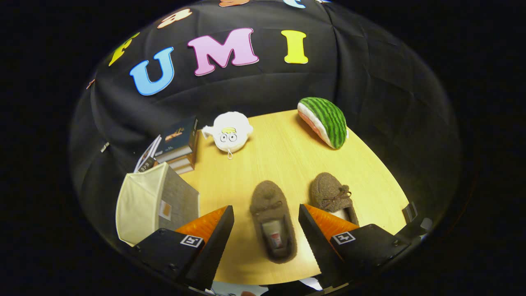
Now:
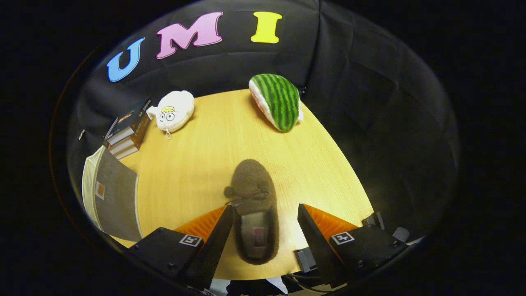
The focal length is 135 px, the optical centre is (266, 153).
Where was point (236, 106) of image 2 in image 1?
[289, 127]
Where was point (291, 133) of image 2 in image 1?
[342, 149]
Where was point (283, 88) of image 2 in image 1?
[333, 111]
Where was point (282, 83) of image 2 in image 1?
[331, 107]
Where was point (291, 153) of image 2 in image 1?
[347, 166]
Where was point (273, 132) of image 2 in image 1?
[328, 150]
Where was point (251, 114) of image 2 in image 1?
[304, 134]
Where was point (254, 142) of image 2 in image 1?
[316, 159]
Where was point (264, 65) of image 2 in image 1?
[299, 85]
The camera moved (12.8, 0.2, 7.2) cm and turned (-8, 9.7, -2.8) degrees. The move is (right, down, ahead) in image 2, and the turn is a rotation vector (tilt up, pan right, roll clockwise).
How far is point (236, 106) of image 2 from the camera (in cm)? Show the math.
Same point in image 1: (289, 127)
Lens distortion: too large to triangulate
Depth by eye ≈ 51.6 cm
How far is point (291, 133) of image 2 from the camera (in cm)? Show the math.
Same point in image 1: (342, 149)
Lens distortion: too large to triangulate
Depth by eye ≈ 41.0 cm
